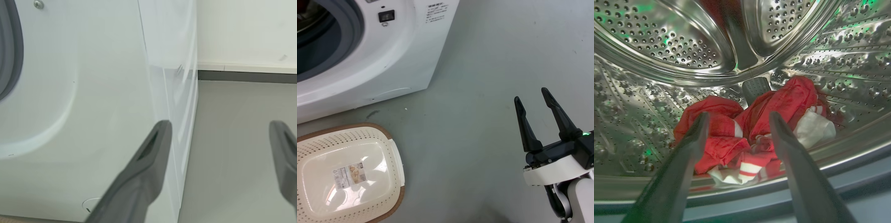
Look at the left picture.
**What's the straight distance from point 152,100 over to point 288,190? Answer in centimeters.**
Just about 22.4 cm.

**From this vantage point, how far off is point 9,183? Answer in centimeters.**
Looks like 49.4 cm.

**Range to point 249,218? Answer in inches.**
That's 20.3 in.

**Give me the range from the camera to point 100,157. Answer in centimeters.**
Approximately 38.6 cm.

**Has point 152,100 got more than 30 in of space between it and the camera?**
no

